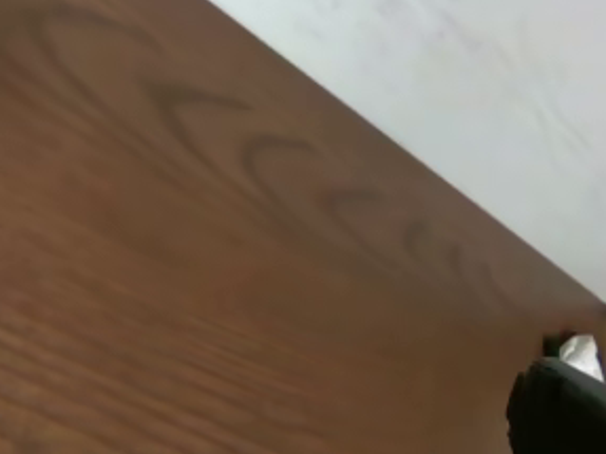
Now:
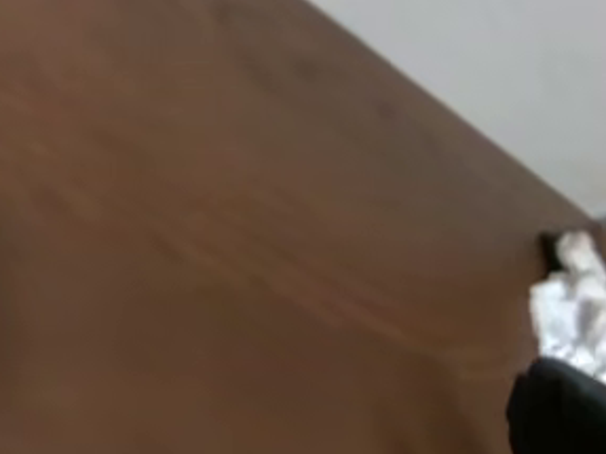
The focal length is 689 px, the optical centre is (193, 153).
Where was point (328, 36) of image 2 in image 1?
[364, 149]
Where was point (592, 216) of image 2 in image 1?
[605, 301]
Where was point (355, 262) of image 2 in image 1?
[346, 428]
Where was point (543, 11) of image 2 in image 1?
[603, 153]
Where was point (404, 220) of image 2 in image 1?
[406, 362]
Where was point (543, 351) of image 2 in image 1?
out of view
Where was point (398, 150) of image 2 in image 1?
[415, 277]
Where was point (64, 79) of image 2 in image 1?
[62, 288]
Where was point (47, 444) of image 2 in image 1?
out of view
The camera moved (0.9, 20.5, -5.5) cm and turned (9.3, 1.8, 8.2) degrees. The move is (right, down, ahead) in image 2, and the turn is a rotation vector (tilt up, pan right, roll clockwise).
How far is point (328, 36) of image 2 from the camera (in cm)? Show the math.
Match in image 1: (364, 149)
Lens distortion: small
Corrected for the turn = (364, 149) rotated by (-9.3, -1.8, -8.2) degrees = (348, 238)
Shift in y = 238 - 36 = 202 px
Pixels from centre = 238 - 153 = 85 px
Depth = (focal length * move down - pixels from centre * move ahead) / shift = (689 * 20.5 - 85 * (-5.5)) / 202 = (14124.5 - (-467.5)) / 202 = 14592 / 202 = 72.2 cm
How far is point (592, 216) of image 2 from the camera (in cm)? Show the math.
Match in image 1: (605, 301)
Lens distortion: small
Corrected for the turn = (605, 301) rotated by (-9.3, -1.8, -8.2) degrees = (618, 357)
Shift in y = 357 - 216 = 141 px
Pixels from centre = 357 - 153 = 204 px
Depth = (focal length * move down - pixels from centre * move ahead) / shift = (689 * 20.5 - 204 * (-5.5)) / 141 = (14124.5 - (-1122)) / 141 = 15246.5 / 141 = 108.1 cm
